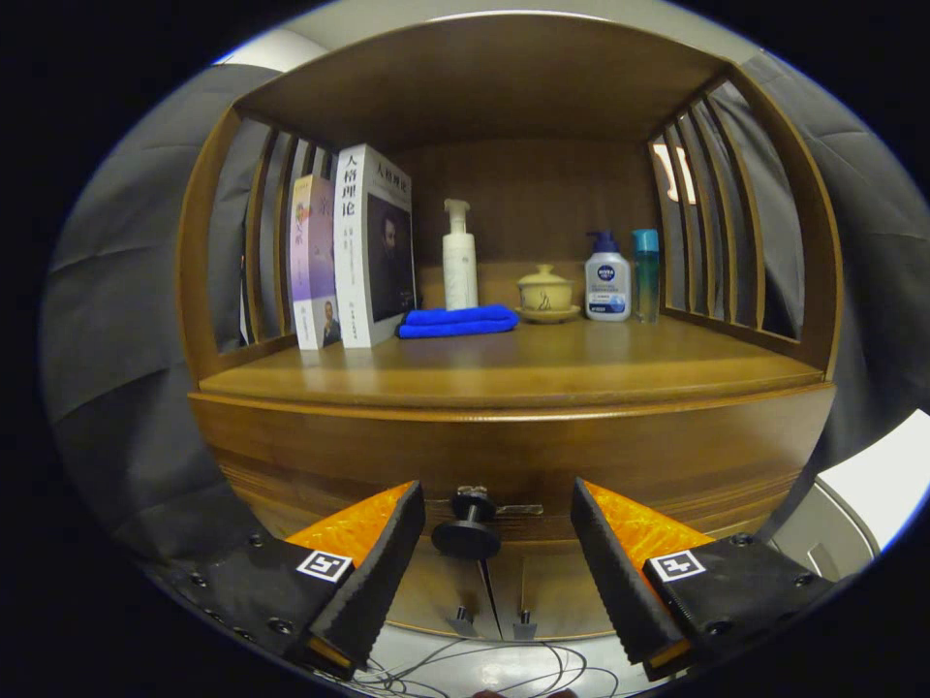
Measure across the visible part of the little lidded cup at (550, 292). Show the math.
Real span ≈ 6.7 cm
Edges: (520, 294), (574, 292)
Span in the image = sqrt((574 - 520)^2 + (294 - 292)^2) = 54 px
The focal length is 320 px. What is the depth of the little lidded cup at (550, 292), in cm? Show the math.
Distance from the camera = focal length * real span / span in the image = 320 * 6.7 / 54 = 39.7 cm
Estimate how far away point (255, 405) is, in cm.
17.2
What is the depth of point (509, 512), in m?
0.168
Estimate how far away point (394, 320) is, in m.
0.368
